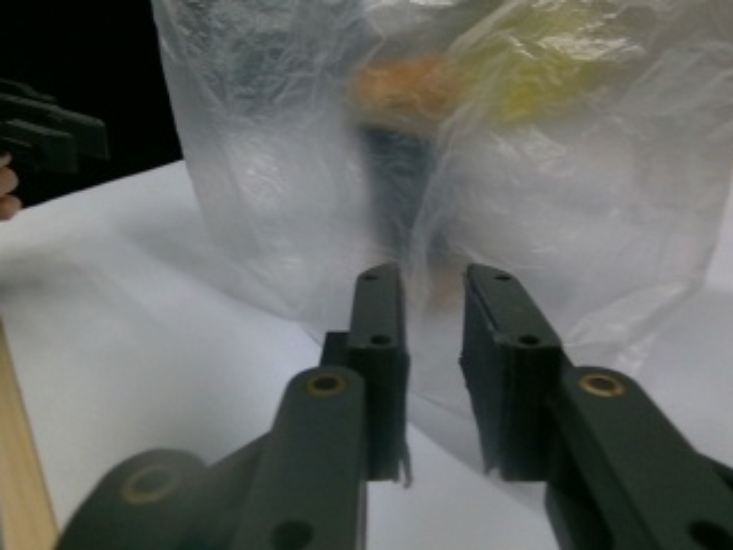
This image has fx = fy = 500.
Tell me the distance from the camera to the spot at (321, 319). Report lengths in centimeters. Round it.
29 cm
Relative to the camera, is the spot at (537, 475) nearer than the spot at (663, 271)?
Yep
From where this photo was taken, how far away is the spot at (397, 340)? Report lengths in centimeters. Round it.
8 cm
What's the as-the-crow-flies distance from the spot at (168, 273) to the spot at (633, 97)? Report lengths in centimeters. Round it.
33 cm
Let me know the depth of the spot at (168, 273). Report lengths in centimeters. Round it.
38 cm
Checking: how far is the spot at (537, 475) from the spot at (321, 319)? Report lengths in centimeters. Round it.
22 cm
